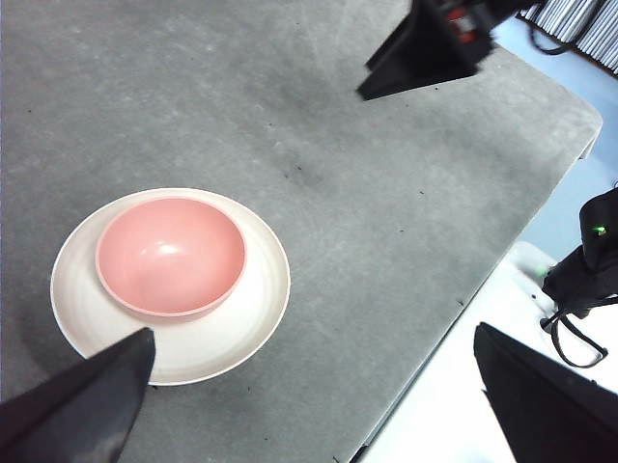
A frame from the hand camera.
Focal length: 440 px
<question>Compute the depth of the surface at x=42, y=99 in camera coordinates.</question>
<answer>approx. 50.8cm</answer>
<question>From where this photo was taken, how far away is the surface at x=456, y=407?</question>
<answer>approx. 40.9cm</answer>
<question>which of the surface at x=245, y=136 and the surface at x=81, y=267 does the camera see from farther away</question>
<answer>the surface at x=245, y=136</answer>
<question>Which is nearer to us in this shot, the surface at x=174, y=224 or the surface at x=280, y=156?</question>
<answer>the surface at x=174, y=224</answer>
